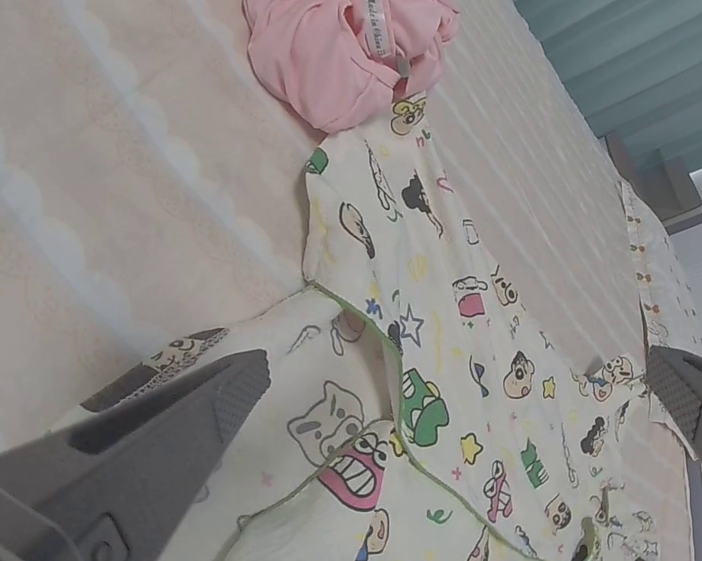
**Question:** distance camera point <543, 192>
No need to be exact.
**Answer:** Approximately 56 cm.

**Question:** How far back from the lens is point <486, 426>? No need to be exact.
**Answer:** Approximately 31 cm.

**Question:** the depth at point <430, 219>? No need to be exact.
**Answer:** Approximately 32 cm.

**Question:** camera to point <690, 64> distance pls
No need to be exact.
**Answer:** Approximately 96 cm.

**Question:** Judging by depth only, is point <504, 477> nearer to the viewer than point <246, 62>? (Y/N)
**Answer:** N.

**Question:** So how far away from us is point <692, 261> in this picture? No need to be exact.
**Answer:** Approximately 107 cm.

